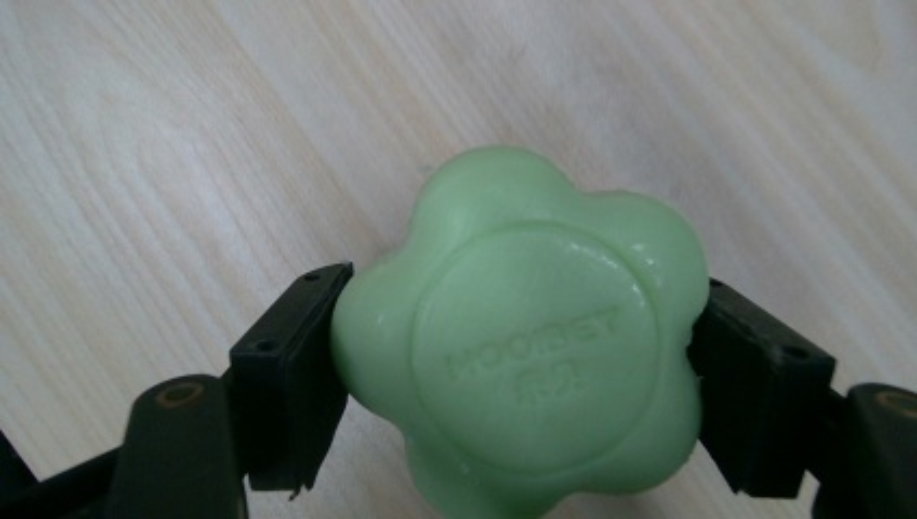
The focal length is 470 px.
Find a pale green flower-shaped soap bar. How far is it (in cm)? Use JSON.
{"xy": [511, 329], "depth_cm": 6.8}
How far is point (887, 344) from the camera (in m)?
0.125
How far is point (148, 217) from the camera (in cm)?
12.0
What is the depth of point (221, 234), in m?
0.120
